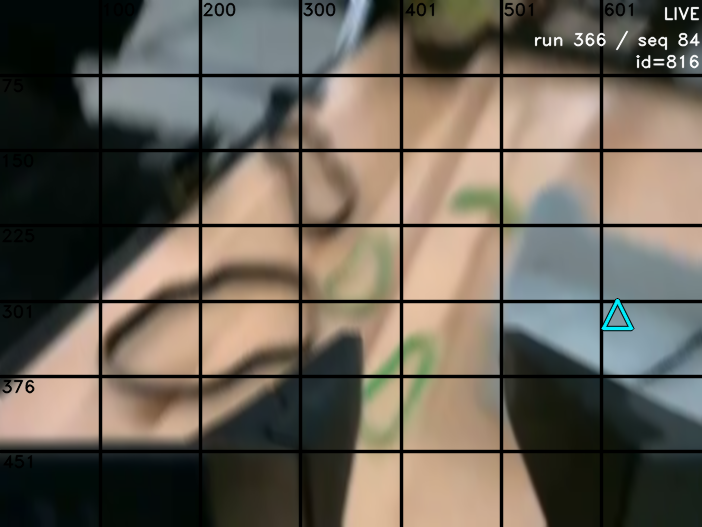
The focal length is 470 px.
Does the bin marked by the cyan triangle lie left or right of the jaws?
right
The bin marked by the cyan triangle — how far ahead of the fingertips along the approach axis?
approximately 205 millimeters
